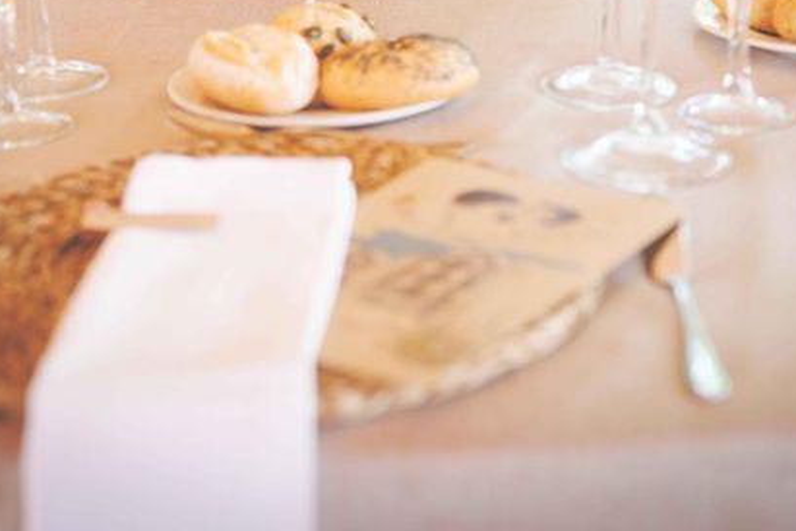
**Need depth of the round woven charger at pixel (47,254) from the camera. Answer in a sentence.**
It's roughly 997 mm from the lens.

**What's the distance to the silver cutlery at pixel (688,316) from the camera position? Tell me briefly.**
About 954 mm.

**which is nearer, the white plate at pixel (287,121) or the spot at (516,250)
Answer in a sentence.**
The spot at (516,250) is closest.

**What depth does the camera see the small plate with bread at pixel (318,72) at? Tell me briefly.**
Estimated at 1197 mm.

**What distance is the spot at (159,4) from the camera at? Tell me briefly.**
Approximately 1467 mm.

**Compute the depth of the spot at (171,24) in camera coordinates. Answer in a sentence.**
The depth is 1420 mm.

